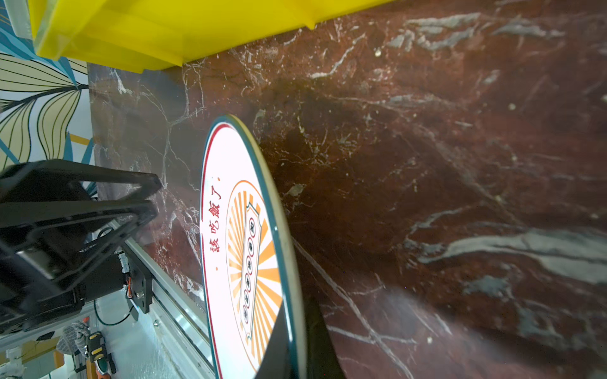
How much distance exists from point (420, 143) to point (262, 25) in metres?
0.117

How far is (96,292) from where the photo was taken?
0.351 metres

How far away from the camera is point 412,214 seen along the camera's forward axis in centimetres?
11.0

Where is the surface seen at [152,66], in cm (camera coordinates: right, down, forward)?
(-16.4, -12.6, 24.1)

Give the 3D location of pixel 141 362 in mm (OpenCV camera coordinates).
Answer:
(-298, 317, 407)

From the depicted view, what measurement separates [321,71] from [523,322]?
15.1 cm

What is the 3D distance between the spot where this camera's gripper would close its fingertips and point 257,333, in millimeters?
71

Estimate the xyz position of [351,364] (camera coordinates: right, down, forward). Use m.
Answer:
(0.035, 0.111, 0.141)

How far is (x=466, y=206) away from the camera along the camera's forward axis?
3.81 inches

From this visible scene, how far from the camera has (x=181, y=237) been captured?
27.3 centimetres

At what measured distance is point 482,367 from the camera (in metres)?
0.099

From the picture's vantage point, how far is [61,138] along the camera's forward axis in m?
0.516

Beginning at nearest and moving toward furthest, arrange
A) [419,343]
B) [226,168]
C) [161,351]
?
[419,343], [226,168], [161,351]

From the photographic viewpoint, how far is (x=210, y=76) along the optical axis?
0.204m

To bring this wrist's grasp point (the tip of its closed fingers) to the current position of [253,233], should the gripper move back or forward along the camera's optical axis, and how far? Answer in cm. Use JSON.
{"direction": "forward", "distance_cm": 4.9}

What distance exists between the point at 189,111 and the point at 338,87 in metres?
0.178

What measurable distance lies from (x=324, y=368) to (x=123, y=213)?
178mm

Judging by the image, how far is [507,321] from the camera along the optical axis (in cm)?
9.2

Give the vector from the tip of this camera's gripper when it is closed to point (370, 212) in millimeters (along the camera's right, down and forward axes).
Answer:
(43, -36, 29)

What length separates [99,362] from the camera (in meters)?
0.584

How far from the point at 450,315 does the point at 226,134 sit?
0.516ft

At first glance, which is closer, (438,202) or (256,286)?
(438,202)

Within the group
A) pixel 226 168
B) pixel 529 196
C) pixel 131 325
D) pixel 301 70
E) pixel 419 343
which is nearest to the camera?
pixel 529 196

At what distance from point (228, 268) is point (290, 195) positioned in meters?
0.097

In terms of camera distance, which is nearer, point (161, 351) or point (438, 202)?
point (438, 202)

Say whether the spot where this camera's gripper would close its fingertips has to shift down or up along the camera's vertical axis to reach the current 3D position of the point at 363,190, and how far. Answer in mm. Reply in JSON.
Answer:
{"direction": "up", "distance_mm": 48}

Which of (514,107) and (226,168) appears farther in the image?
(226,168)
